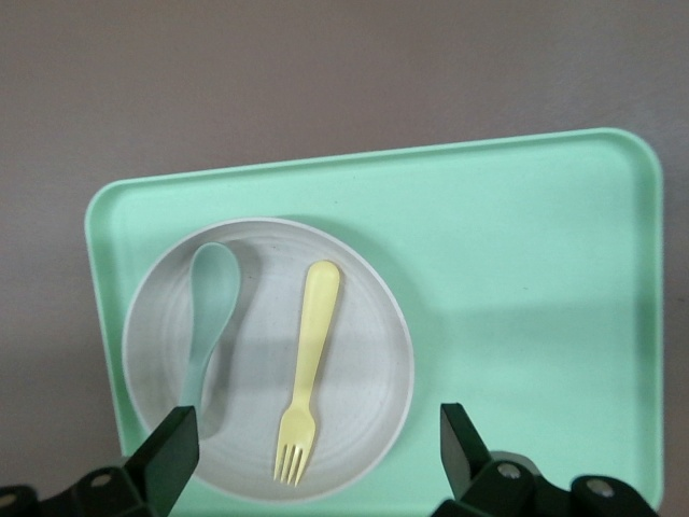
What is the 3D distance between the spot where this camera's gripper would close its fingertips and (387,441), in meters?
0.129

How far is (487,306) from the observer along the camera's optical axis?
10.99 inches

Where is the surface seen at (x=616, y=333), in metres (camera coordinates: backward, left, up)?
(-0.271, -0.177, -0.048)

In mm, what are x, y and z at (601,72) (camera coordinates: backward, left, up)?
(-255, -157, 116)

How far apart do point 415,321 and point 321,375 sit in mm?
77

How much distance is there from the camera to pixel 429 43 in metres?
0.265

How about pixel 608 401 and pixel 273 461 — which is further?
pixel 273 461

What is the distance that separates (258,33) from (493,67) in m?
0.156

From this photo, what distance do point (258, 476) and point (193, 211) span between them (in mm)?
199

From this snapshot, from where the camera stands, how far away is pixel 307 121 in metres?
0.281

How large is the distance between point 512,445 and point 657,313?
128 mm

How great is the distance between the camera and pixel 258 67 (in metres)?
0.280

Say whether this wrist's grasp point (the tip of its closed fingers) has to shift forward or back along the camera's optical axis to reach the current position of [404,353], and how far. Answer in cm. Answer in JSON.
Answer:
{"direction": "forward", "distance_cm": 10.5}

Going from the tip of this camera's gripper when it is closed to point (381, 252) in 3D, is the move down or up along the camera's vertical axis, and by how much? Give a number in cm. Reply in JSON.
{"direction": "up", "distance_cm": 6.5}

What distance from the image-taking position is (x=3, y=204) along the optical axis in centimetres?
31.5

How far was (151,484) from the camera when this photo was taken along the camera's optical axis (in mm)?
114

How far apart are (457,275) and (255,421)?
0.181 metres

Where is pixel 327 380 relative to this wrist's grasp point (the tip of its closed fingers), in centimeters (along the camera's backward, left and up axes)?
(-13.3, 0.3, -2.6)

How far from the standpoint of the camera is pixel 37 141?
1.004 ft

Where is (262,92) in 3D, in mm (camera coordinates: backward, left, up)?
(-282, 58, 114)

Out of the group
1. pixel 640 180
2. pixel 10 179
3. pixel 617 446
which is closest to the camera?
pixel 640 180

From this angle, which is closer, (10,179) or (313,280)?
(313,280)

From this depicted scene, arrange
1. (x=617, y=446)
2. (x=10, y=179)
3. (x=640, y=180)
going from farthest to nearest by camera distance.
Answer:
(x=10, y=179) → (x=617, y=446) → (x=640, y=180)

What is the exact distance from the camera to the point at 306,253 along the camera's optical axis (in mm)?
287

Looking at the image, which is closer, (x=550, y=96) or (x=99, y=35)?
(x=550, y=96)

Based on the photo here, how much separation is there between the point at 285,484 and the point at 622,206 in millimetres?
295

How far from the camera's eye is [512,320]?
10.96 inches
